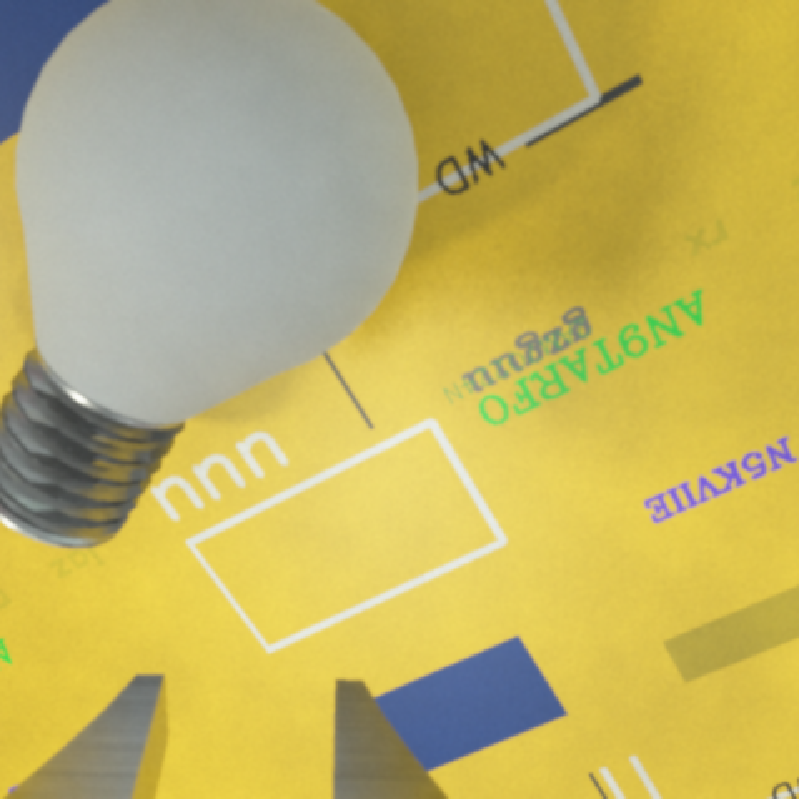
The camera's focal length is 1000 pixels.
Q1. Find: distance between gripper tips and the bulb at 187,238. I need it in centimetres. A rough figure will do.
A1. 6 cm.

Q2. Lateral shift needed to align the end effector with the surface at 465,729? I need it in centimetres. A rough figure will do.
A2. Right by 4 cm.

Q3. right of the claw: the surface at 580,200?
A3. Yes.

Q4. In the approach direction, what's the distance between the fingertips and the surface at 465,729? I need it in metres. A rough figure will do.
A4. 0.06 m.

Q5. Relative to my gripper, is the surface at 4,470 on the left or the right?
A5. Left.

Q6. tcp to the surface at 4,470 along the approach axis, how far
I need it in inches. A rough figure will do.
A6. 1 in.

